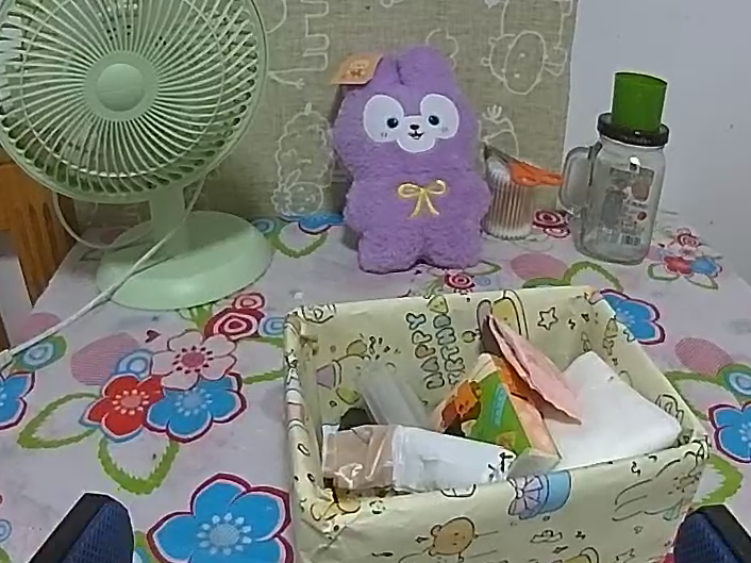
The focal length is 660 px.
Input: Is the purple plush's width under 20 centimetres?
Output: Yep.
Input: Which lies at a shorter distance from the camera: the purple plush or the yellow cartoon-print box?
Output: The yellow cartoon-print box.
